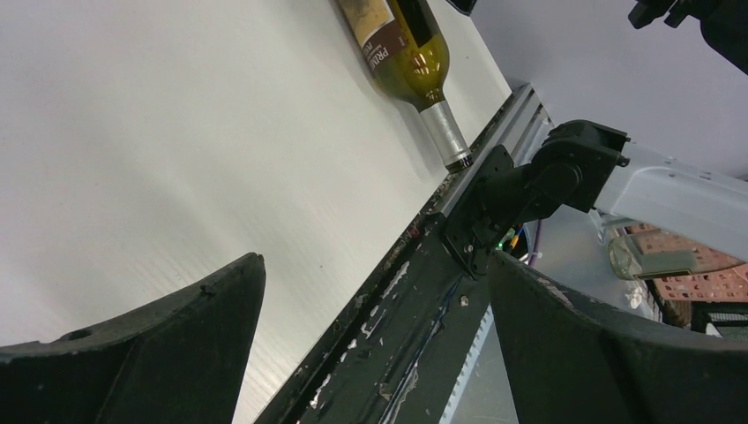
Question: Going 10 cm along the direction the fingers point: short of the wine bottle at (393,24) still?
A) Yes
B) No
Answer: A) Yes

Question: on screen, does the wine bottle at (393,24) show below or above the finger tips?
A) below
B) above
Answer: B) above

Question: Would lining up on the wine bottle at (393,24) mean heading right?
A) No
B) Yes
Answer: B) Yes

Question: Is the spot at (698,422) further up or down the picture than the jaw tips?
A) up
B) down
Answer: B) down

